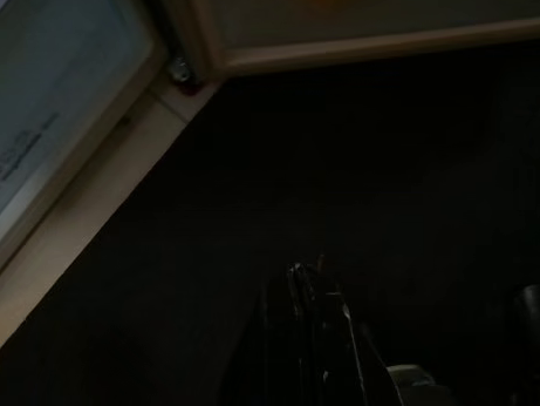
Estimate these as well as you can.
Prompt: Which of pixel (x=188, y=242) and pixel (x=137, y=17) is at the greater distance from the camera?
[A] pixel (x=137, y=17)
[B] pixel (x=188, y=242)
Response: B

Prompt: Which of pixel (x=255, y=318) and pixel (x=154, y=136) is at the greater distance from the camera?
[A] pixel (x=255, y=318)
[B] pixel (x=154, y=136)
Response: B

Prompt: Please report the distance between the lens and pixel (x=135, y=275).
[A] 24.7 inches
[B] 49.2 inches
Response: A

